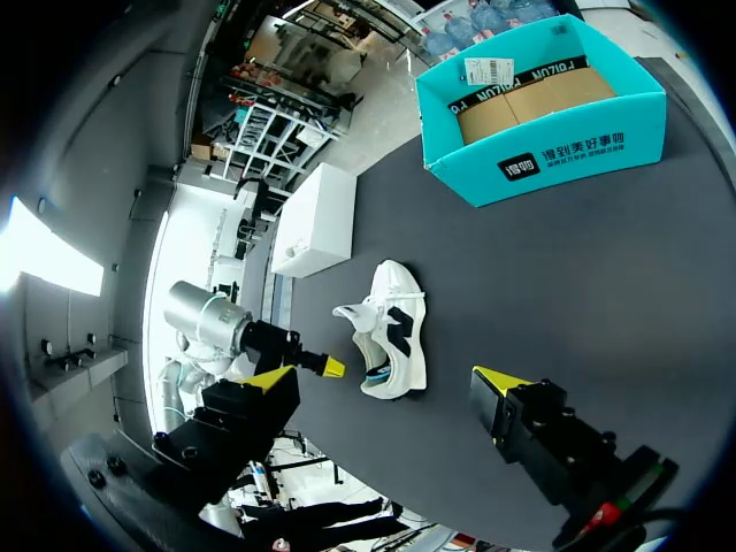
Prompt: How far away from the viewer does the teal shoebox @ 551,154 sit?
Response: 24.4 cm

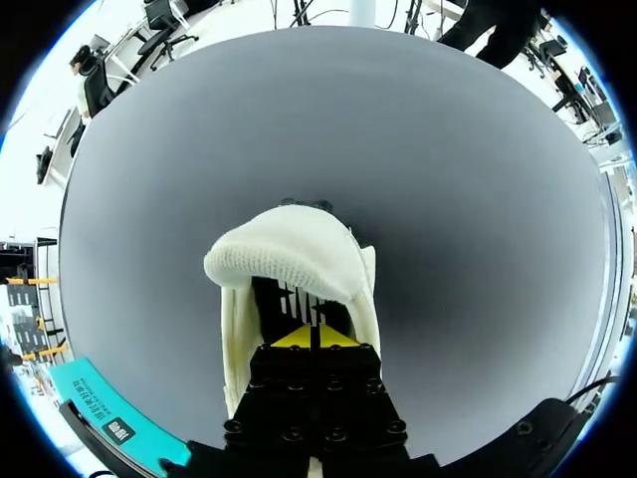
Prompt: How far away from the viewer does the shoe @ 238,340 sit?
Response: 9.2 cm

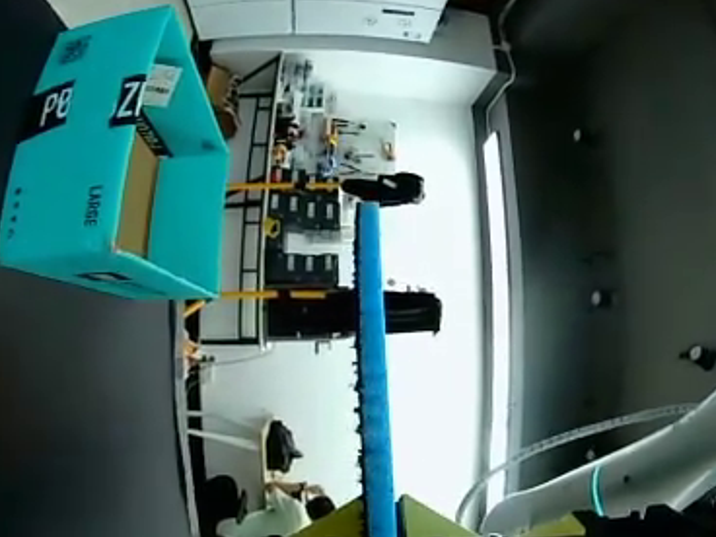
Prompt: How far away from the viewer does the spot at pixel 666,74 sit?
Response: 201.4 cm

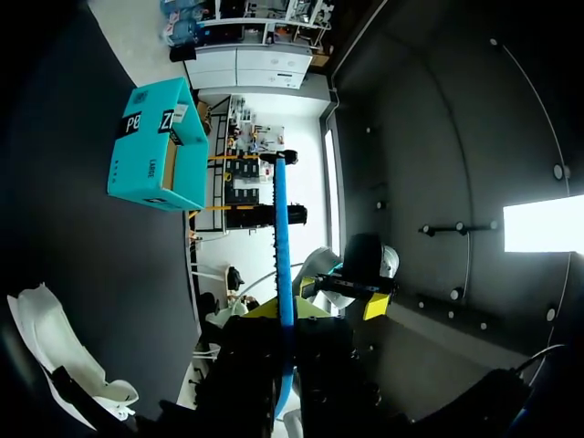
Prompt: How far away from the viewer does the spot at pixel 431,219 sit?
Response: 201.4 cm

